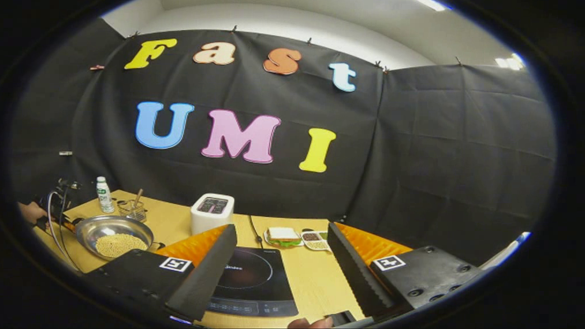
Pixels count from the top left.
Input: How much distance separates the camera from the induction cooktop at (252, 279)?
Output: 12.7 inches
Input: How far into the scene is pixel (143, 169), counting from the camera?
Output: 25.9 inches
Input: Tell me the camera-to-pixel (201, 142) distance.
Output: 28.9 inches
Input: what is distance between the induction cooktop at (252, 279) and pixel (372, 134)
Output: 39.3 inches
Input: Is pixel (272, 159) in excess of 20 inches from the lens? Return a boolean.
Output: true
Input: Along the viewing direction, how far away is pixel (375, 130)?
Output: 37.3 inches
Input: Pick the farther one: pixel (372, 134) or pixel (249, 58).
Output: pixel (372, 134)
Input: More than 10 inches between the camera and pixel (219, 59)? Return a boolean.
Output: true
